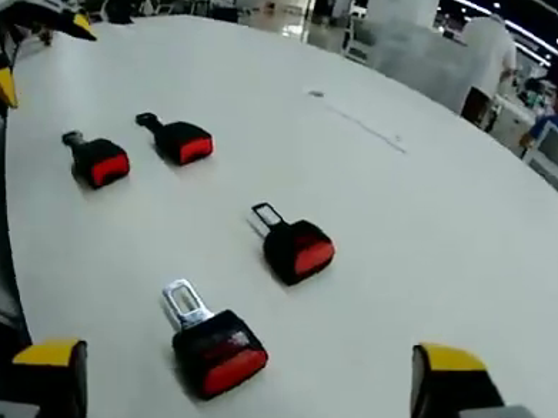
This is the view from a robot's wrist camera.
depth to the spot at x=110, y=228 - 10 inches.
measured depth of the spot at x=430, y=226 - 13 inches.
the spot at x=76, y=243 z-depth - 9 inches.
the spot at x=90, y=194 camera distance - 12 inches.
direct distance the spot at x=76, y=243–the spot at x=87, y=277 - 2 inches.
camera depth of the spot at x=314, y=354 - 8 inches.
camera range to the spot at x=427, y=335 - 9 inches.
